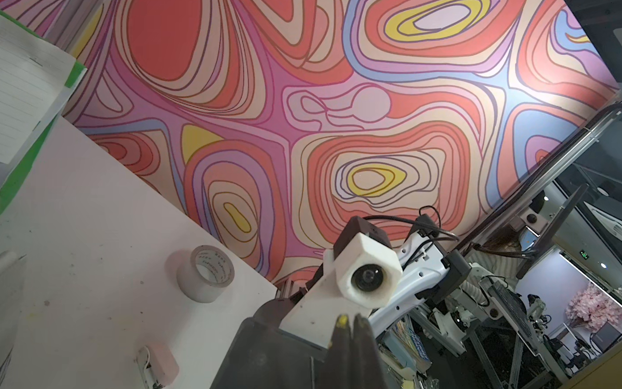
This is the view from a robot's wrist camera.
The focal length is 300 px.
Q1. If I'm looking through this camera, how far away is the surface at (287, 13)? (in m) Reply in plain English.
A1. The z-distance from the camera to the surface at (287, 13) is 0.634 metres.

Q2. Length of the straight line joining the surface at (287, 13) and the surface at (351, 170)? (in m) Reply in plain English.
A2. As the crow flies, the surface at (287, 13) to the surface at (351, 170) is 0.368 metres.

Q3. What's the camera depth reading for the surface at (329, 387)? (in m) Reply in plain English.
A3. The camera's distance to the surface at (329, 387) comes out to 0.071 metres.

